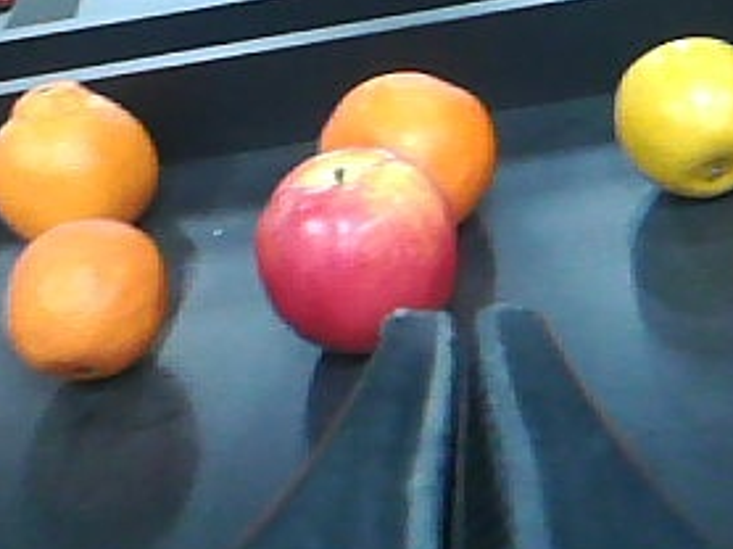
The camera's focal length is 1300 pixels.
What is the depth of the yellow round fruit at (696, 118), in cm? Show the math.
Real size ≈ 8.3 cm
Opposite edges: (696, 38), (696, 196)
Apparent size = 196 - 38 = 158 px
Depth = focal length · real size / apparent size = 1300 · 8.3 / 158 = 68.3 cm
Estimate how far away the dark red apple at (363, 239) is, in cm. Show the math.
Real size ≈ 9.0 cm
Opposite edges: (271, 296), (439, 193)
Apparent size = √((439 - 271)² + (296 - 193)²) = 197 px
Depth = focal length · real size / apparent size = 1300 · 9.0 / 197 = 59.4 cm
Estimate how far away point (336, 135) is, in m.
0.696
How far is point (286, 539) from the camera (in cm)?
8.0
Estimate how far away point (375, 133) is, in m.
0.679
